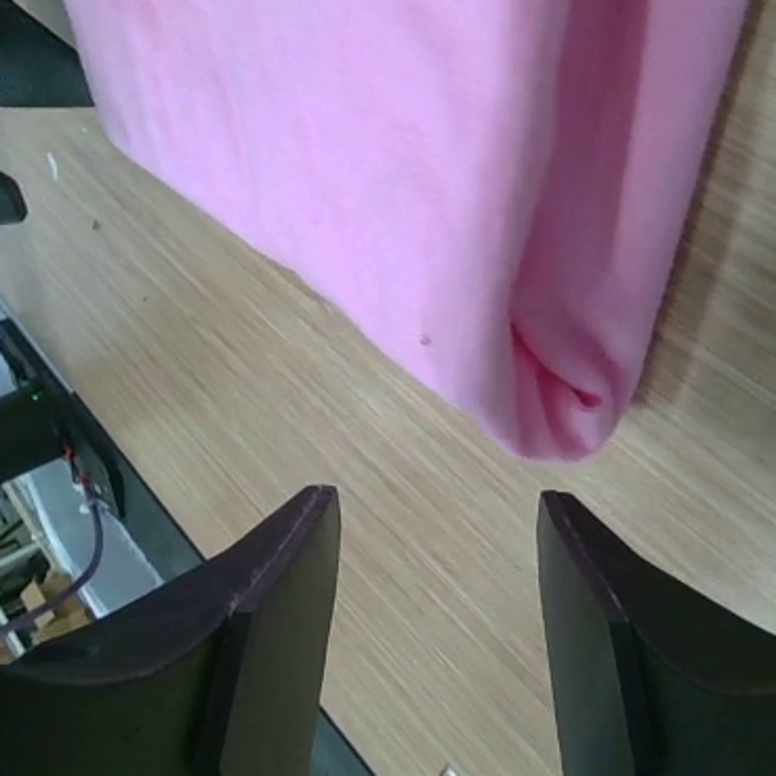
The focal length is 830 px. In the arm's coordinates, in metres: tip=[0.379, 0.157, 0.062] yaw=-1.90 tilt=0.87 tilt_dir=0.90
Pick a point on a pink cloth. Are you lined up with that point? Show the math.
Pink cloth: pixel (442, 106)
Going straight down, the gripper lands at: (528, 448)
Offset right in the image ~ -0.014 m
Offset up in the image ~ 0.065 m
Image right, in the arm's axes = (cos(yaw), sin(yaw)) = (cos(-1.90), sin(-1.90)) = (-0.323, -0.946)
Image up, in the arm's axes = (-sin(yaw), cos(yaw)) = (0.946, -0.323)
Move = offset right * image right + offset up * image up = -0.014 * (-0.323, -0.946) + 0.065 * (0.946, -0.323) = (0.066, -0.008) m
Goal = tip + move = (0.379, 0.157) + (0.066, -0.008) = (0.445, 0.149) m
Distance to move = sqrt(0.066**2 + (-0.008)**2) = 0.066 m
Lined up (within 0.02 m)? 0.066 >= 0.02, so no
